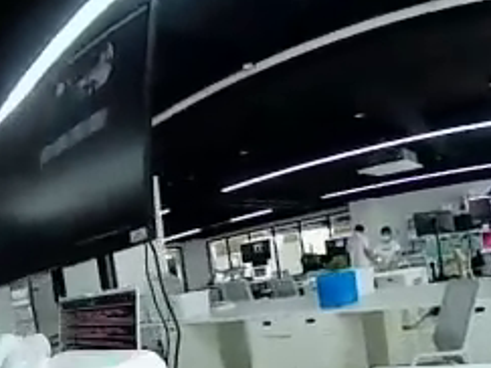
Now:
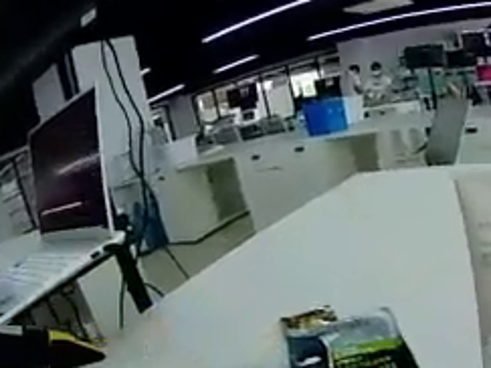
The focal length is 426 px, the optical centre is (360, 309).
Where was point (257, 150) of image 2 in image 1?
[269, 316]
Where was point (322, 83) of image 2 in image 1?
[332, 244]
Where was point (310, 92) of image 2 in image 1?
[320, 250]
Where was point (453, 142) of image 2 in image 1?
[462, 322]
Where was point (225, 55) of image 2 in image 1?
[241, 207]
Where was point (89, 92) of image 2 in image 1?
[130, 291]
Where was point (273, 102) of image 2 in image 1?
[284, 257]
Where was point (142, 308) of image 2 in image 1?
out of view
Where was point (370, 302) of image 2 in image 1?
out of view
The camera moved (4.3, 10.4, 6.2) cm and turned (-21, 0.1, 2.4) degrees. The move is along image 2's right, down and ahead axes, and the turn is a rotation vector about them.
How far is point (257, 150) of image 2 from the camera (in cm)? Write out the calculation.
Match in image 1: (269, 316)
Lens distortion: too large to triangulate
Depth ≈ 287.0 cm
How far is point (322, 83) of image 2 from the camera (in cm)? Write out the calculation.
Match in image 1: (332, 244)
Lens distortion: too large to triangulate
Depth ≈ 510.7 cm
